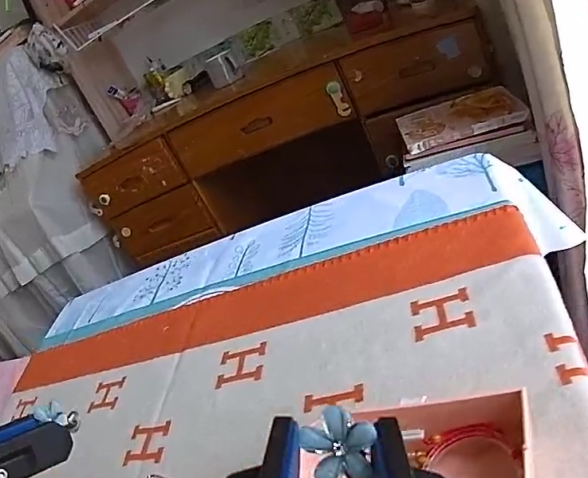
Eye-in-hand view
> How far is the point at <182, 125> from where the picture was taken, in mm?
1241 millimetres
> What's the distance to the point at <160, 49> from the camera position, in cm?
165.0 centimetres
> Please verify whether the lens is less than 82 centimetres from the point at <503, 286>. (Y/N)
Y
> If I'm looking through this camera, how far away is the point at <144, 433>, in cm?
38.9 centimetres
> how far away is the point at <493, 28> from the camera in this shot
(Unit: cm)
96.7 centimetres
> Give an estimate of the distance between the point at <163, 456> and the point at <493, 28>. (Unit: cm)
105.2 centimetres
